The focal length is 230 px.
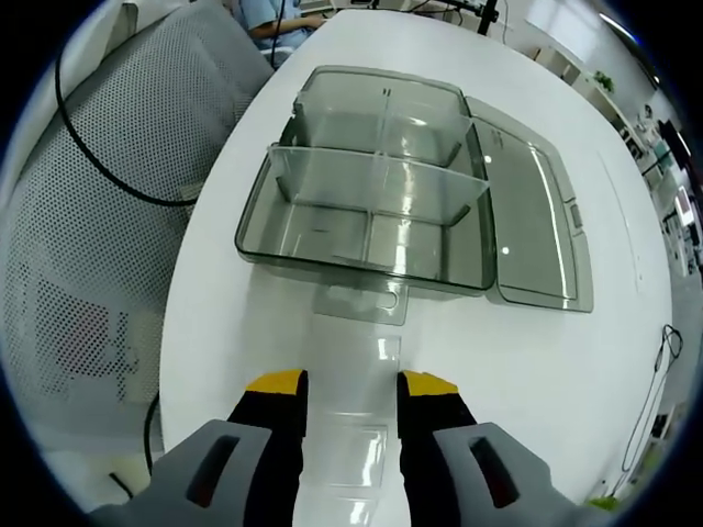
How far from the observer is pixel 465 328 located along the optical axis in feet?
0.42

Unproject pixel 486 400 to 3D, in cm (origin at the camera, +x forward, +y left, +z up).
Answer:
(11.5, -8.7, -8.5)

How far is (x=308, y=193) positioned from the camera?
13.9 cm

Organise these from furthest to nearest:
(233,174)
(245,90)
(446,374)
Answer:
(245,90)
(233,174)
(446,374)

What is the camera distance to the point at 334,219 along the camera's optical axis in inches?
5.62

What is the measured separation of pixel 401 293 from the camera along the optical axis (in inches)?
3.55

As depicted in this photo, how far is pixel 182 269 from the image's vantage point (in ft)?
0.44

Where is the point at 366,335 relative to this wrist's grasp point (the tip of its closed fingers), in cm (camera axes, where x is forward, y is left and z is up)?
(0.1, -0.4, 2.4)

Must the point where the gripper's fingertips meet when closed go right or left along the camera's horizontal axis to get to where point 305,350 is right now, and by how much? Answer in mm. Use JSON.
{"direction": "left", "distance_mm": 30}

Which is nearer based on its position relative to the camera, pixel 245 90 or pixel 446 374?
pixel 446 374

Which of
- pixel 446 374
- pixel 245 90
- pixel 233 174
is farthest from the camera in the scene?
pixel 245 90

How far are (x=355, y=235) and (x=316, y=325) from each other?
0.06 m

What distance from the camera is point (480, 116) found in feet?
0.46

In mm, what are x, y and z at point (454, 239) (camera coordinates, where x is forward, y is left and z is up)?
(131, -62, 18)

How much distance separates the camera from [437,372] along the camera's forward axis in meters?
0.12

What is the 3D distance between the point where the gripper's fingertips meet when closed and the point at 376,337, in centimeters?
2.5

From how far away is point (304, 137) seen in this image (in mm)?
140

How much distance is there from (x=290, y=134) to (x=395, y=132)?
9.3cm

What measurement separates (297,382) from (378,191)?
4.17 inches

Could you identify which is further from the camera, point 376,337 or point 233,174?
point 233,174

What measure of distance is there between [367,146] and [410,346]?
0.472 feet

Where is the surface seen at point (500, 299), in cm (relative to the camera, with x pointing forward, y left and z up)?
(9.4, -7.0, -1.4)

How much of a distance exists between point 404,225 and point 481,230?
0.05 meters

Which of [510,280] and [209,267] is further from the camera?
[209,267]

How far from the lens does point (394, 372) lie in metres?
0.12

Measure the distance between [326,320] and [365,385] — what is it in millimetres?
44

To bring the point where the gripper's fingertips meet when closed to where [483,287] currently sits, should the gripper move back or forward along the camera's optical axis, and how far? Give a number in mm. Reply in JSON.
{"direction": "back", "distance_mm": 35}
